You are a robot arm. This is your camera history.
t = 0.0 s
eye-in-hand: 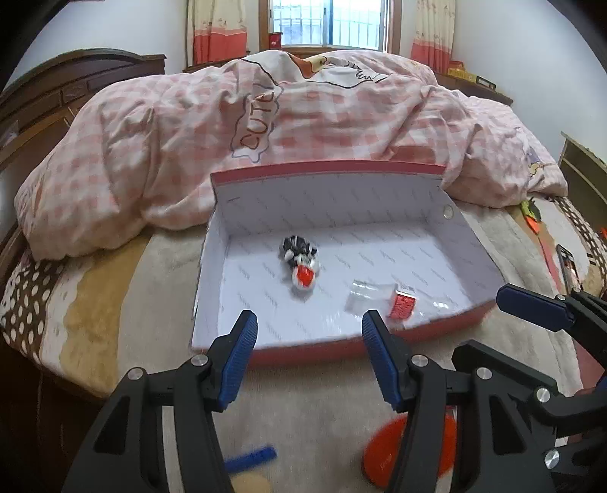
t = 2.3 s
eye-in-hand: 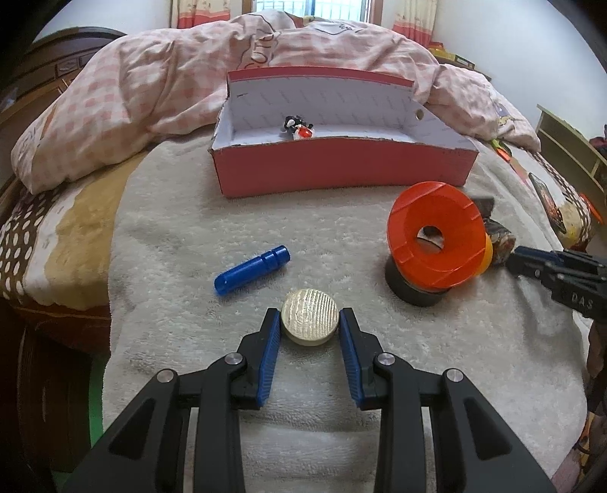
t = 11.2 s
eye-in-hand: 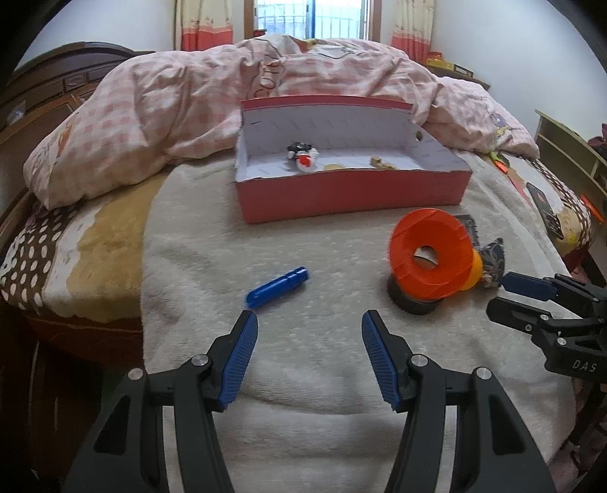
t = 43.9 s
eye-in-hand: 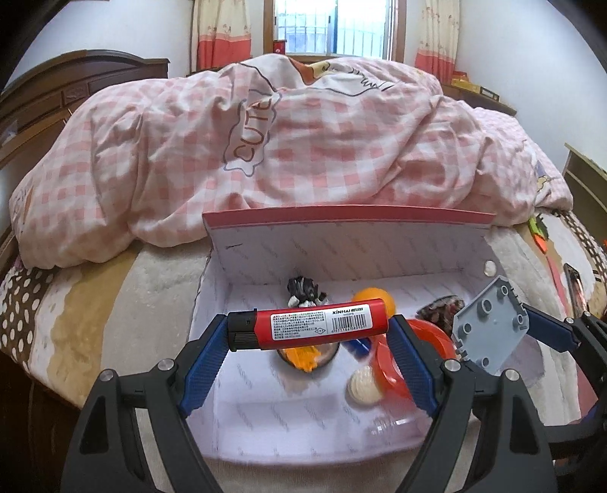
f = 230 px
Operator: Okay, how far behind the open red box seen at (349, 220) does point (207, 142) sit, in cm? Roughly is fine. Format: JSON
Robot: {"value_cm": 7}
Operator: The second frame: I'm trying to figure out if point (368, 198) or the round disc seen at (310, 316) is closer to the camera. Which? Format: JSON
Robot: {"value": "round disc seen at (310, 316)"}
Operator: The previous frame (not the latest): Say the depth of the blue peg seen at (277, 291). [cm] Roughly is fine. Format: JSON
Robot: {"value_cm": 16}
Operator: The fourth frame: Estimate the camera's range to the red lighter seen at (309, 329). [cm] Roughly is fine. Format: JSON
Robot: {"value_cm": 11}
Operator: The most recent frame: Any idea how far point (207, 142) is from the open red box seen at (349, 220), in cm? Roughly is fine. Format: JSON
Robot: {"value_cm": 20}
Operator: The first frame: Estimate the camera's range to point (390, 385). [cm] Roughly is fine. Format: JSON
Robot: {"value_cm": 7}
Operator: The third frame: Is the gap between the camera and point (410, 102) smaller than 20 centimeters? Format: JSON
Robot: {"value": false}
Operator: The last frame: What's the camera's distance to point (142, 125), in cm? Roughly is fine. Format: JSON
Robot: {"value_cm": 20}
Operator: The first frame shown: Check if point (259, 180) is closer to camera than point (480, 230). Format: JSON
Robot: {"value": true}
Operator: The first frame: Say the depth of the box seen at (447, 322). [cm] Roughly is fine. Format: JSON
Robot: {"value_cm": 17}
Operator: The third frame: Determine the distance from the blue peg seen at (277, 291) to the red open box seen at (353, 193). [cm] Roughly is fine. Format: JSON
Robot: {"value_cm": 12}
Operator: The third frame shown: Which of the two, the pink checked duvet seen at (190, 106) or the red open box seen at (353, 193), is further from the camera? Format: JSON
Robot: {"value": "pink checked duvet"}
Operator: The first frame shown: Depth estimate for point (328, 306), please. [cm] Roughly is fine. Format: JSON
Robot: {"value_cm": 22}
